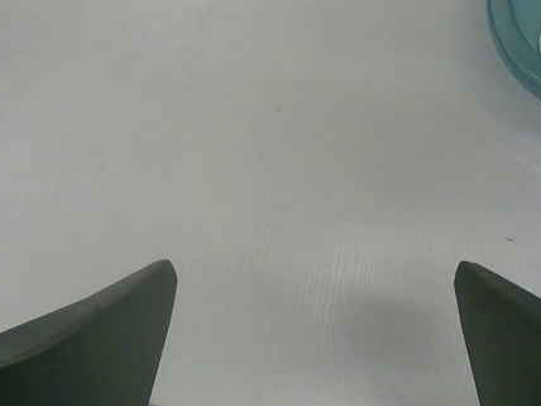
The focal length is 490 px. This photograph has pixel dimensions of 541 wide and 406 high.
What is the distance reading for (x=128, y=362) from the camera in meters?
0.116

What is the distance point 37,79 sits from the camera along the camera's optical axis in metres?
0.497

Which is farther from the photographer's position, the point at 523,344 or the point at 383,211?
the point at 383,211

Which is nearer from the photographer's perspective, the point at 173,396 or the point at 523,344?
the point at 523,344

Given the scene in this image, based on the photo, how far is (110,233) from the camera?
44.7 centimetres

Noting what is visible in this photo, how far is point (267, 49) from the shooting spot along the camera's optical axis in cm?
43.6

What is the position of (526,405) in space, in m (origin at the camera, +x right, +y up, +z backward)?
(0.052, -0.041, -0.094)

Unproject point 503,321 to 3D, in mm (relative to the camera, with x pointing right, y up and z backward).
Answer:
(53, -27, -107)

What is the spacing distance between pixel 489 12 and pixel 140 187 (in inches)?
12.18

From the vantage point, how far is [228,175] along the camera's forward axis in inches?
16.75

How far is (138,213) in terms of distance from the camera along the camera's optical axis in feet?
1.452

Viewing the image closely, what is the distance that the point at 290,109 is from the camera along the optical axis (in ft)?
1.379

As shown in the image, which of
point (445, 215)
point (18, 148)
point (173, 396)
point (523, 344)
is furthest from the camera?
point (18, 148)

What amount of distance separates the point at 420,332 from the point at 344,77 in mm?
214

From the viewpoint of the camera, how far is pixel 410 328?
36.3 centimetres

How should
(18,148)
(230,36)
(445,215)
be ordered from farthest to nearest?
(18,148)
(230,36)
(445,215)

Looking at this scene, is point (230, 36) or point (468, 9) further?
point (230, 36)

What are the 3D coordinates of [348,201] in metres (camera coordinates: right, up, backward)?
(0.063, 0.001, -0.393)

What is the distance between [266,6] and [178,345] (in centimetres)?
30.2

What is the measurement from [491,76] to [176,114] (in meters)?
0.268

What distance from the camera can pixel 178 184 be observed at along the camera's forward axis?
1.433 feet

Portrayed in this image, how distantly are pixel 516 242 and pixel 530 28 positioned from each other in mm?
169

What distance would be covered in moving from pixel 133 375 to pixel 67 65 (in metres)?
0.439
